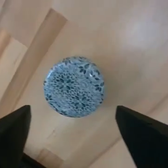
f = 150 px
What depth does the camera see point <12, 94> at? Roughly is fine.

Approximately 19 cm.

Check whether the wooden table at <152, 42> lies at a greater depth than point <83, 155>. Yes or no?

no

Find which of point <5, 147> and point <160, 85> lies farther from the camera.

That would be point <160, 85>.

Give the depth of point <31, 43> relative to the camera. Roughly is fine.

Approximately 17 cm.

I'd like the distance from the camera to point <138, 150>. Roughly is fine.

Maybe 9 cm.

Is the gap between the camera and point <24, 24> smaller than 30 cm? Yes or no?

yes

What's the straight distance from the wooden table at <152, 42> over to point <31, 43>? Roughly is fine.

Straight line: 13 cm.

